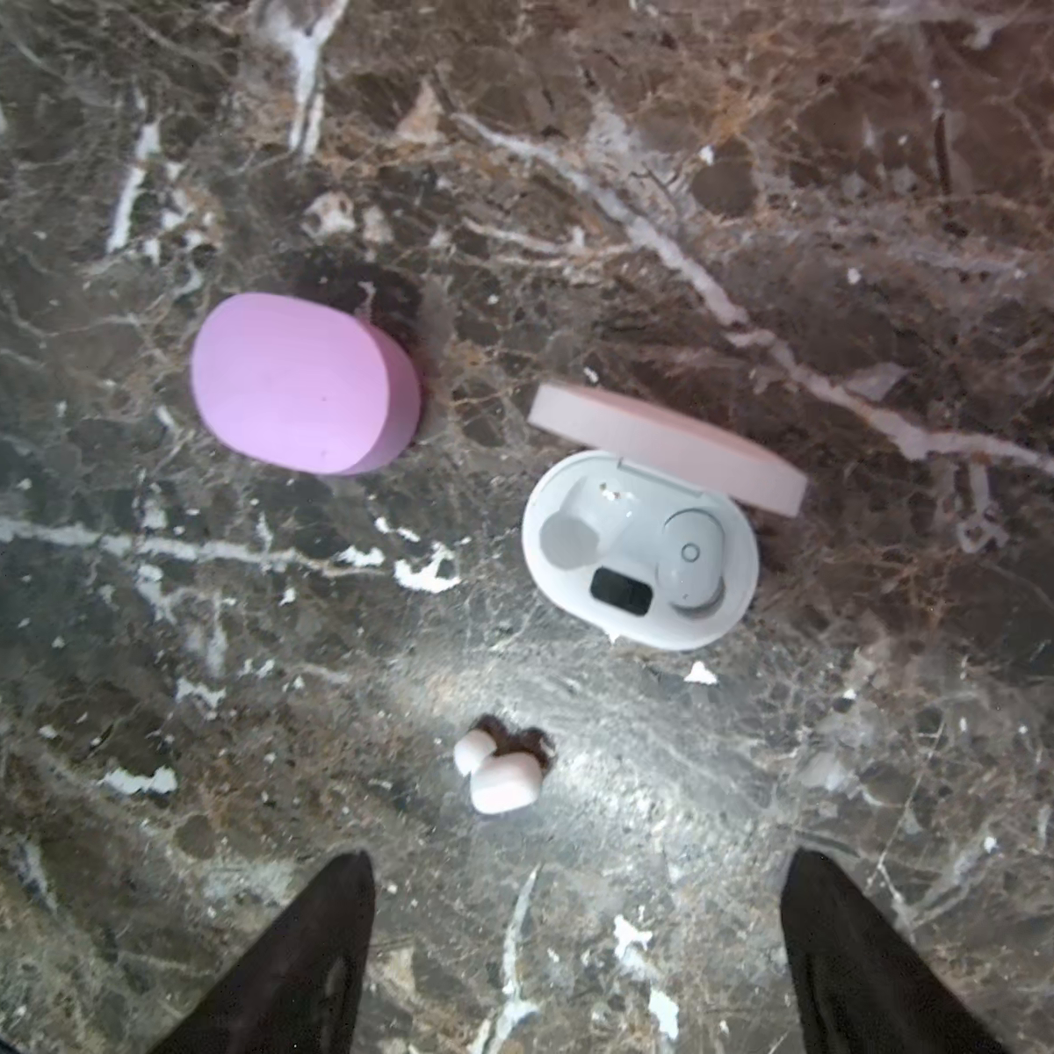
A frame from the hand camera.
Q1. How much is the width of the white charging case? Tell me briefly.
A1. Around 5.7 cm, I'd say.

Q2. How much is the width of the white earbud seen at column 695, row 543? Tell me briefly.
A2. Around 1.5 cm, I'd say.

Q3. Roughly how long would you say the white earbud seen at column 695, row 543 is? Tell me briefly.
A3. Probably 2.2 cm.

